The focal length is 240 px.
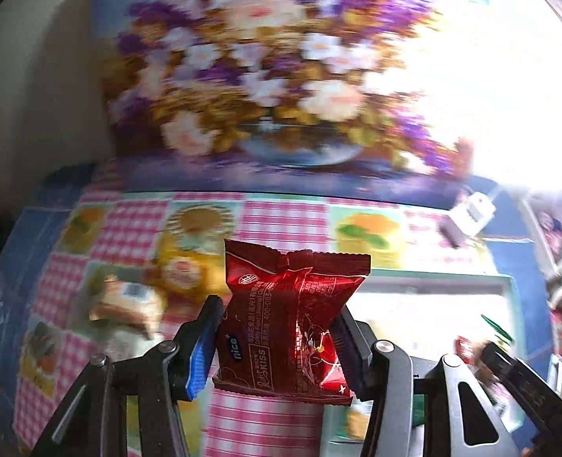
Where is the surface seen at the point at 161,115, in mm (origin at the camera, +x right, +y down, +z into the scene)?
(-171, -165, 290)

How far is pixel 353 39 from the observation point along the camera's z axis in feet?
0.698

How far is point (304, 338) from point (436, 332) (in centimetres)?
23.6

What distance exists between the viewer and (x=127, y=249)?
306mm

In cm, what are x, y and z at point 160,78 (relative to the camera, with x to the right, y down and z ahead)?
(-16.3, -20.9, 25.4)

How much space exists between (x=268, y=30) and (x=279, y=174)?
0.203 meters

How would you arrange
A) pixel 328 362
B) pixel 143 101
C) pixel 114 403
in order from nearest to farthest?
pixel 114 403 → pixel 328 362 → pixel 143 101

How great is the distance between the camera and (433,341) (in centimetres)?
22.1

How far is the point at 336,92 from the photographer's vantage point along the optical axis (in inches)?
10.23

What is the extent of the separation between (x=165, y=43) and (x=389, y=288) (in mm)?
427

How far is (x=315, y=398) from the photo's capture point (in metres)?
0.089

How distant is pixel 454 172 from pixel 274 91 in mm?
291

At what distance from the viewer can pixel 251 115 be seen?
0.950ft

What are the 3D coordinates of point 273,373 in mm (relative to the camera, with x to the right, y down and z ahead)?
(-3, 61, 89)

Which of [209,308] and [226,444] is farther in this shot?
[226,444]

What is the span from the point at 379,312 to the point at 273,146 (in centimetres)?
25.0

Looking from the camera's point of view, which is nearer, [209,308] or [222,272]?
[209,308]

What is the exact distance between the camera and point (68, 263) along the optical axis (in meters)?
0.289

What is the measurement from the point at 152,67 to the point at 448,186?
47.6 centimetres

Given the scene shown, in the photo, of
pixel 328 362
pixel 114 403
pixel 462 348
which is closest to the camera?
pixel 114 403

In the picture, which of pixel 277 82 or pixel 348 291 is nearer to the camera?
pixel 348 291

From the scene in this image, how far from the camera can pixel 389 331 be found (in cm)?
23.4

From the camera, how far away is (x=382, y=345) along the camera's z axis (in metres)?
0.074
